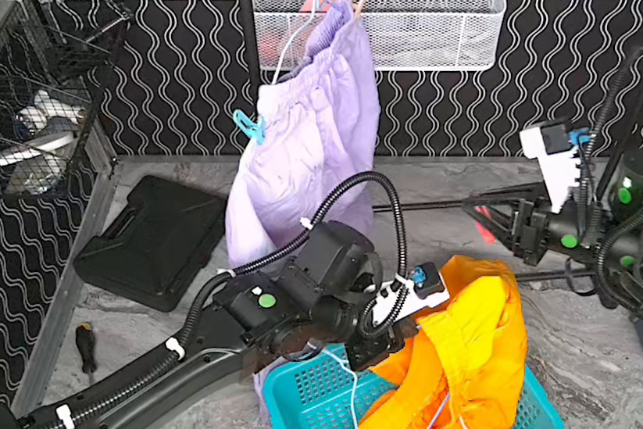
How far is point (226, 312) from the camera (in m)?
0.530
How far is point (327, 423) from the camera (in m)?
0.883
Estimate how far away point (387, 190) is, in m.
0.616
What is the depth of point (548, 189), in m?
0.595
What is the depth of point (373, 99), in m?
0.913
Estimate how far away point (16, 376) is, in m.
0.969
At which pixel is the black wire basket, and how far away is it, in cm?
(20, 122), 85.8 cm
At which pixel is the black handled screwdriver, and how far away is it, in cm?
(85, 337), 95.9 cm
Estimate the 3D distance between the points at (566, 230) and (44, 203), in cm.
89.3
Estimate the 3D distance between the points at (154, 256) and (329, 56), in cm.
50.4
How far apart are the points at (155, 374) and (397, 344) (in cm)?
27.1
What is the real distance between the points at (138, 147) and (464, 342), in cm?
86.1
